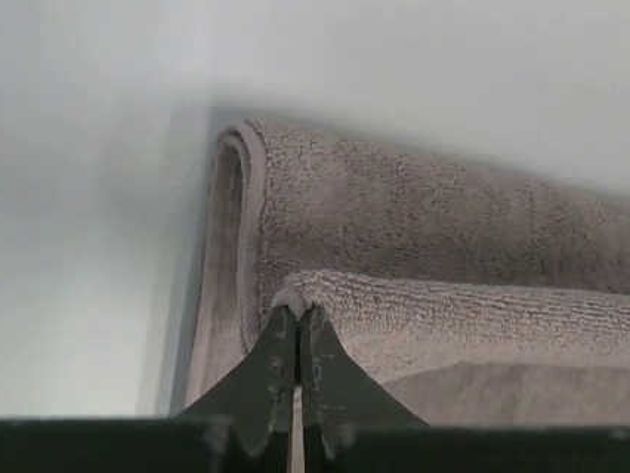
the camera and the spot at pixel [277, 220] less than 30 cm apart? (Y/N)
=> Y
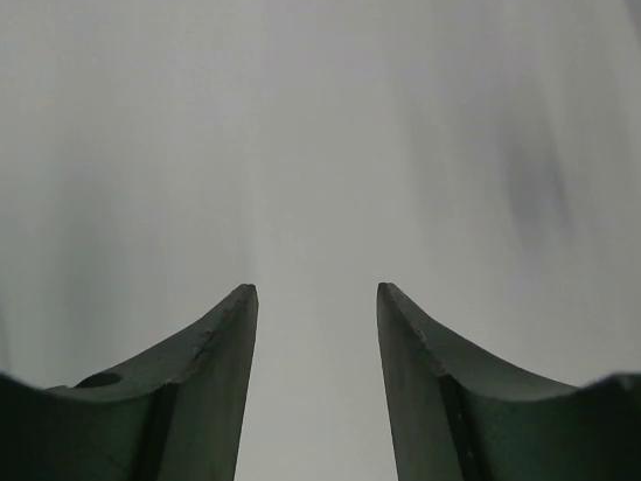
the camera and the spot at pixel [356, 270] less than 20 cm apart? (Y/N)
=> N
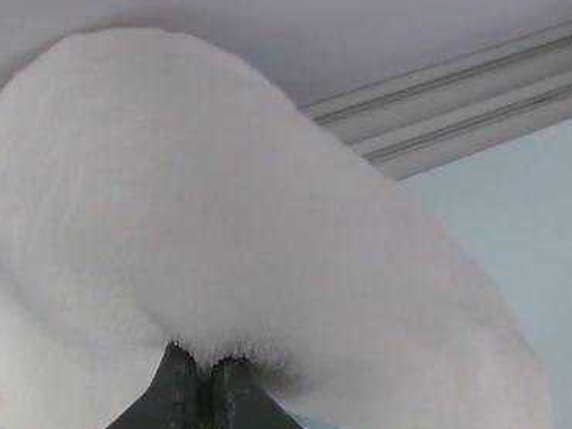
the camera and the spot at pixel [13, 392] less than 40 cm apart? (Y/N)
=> Y
